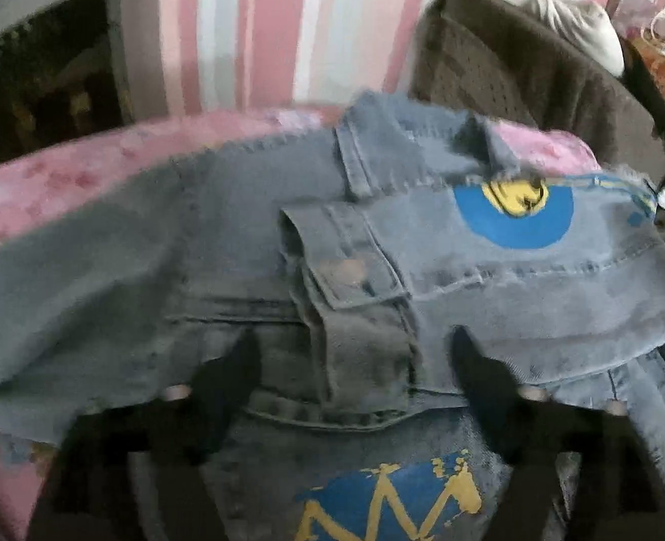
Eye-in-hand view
[request] Could you figure out which of the spot at (406,496) and the spot at (442,67) is farther away?
[reply] spot at (442,67)
[request] Tell me the distance from the camera to the spot at (127,121). Answer in millimeters.
[reply] 371
[request] What's the camera depth reading for the spot at (311,287) in millimeters?
[reply] 133
[request] Is the spot at (116,112) more than 800 millimetres from where the picture was taken?
[reply] Nope
[request] What distance is the spot at (463,300) from the camera at in millimeters?
[reply] 151
[request] What distance separates the spot at (515,317) from the camera in millimeters?
[reply] 145
[request] From the spot at (406,496), how far is the spot at (442,67) in millimeters?
[reply] 807
[request] Roughly how far is the spot at (311,287) from the spot at (463,300) in the actual scene in millimeters?
[reply] 79
